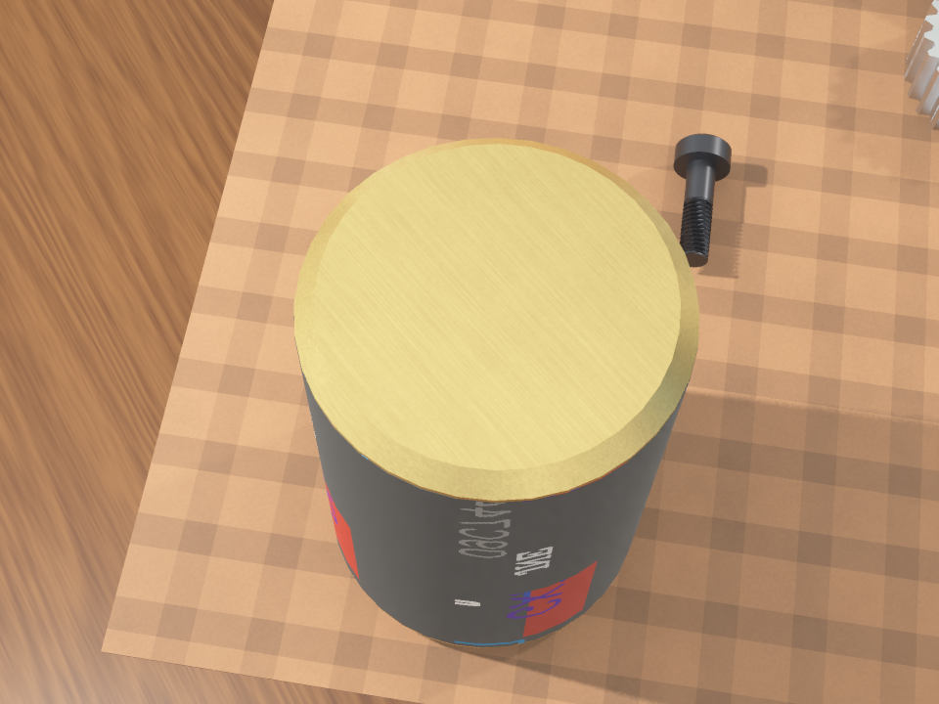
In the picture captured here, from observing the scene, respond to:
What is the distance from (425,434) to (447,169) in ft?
0.176

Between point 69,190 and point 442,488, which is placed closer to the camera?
point 442,488

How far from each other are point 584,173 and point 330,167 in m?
0.143

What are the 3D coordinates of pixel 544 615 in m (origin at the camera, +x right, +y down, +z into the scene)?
(0.017, 0.058, 0.331)

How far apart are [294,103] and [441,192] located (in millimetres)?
152

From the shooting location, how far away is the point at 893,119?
0.419 meters

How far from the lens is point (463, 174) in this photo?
280 mm

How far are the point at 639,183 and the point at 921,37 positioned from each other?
3.52 inches

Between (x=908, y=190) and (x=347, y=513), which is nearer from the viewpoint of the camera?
(x=347, y=513)

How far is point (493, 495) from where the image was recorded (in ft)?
0.841

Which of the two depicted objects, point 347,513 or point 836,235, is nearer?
point 347,513

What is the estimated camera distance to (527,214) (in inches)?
10.88

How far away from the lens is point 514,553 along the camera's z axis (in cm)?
28.4

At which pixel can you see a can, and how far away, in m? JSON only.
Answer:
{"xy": [492, 381], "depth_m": 0.262}

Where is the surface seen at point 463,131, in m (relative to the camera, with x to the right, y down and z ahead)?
(-0.002, -0.061, 0.415)

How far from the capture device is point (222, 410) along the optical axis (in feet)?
1.241

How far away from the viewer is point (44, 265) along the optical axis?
44.72 inches

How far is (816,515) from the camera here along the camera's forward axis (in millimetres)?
368
